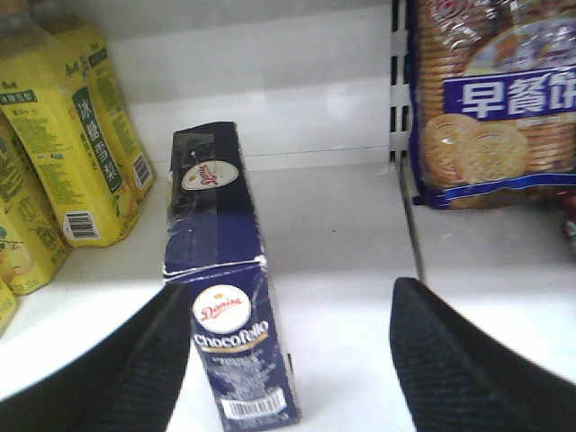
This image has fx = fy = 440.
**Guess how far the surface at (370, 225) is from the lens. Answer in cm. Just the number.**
38.3

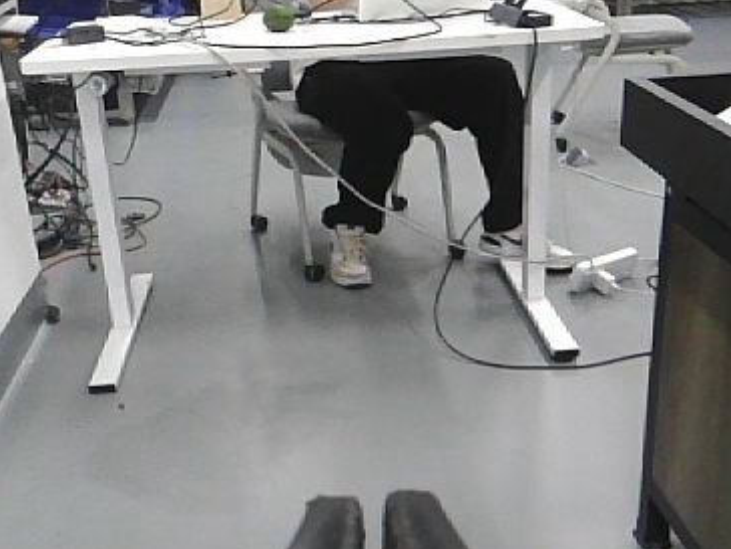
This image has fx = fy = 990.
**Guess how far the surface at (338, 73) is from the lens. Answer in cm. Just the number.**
260.0

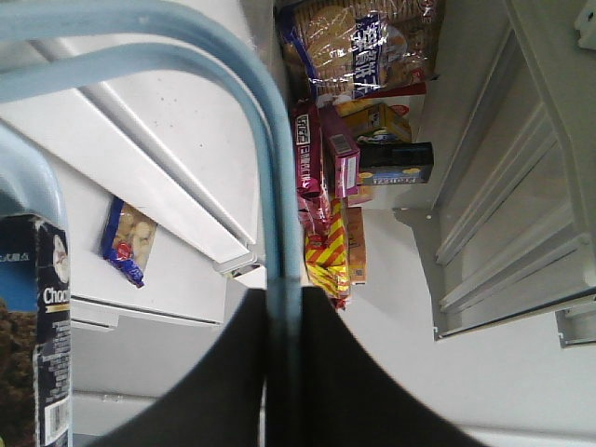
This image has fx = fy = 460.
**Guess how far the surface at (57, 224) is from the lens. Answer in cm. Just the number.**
21.4

